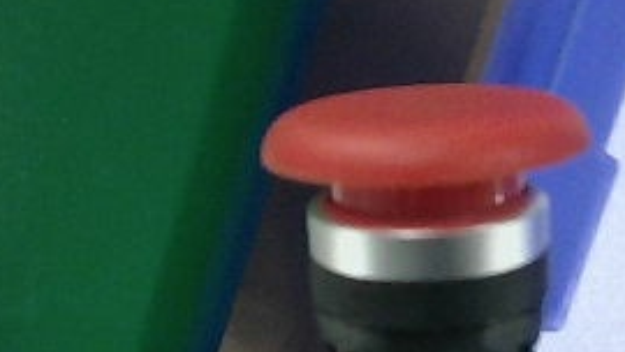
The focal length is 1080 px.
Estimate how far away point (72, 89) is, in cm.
22.9
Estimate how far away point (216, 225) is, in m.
0.24
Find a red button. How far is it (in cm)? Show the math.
Position in the image: (424, 154)
Endpoints: (262, 155), (570, 155)
Span in pixels = 570 - 262 = 308 px
True span ≈ 3.7 cm
Distance = focal length · true span / span in pixels = 1080 · 3.7 / 308 = 13.0 cm
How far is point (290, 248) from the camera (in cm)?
31.1
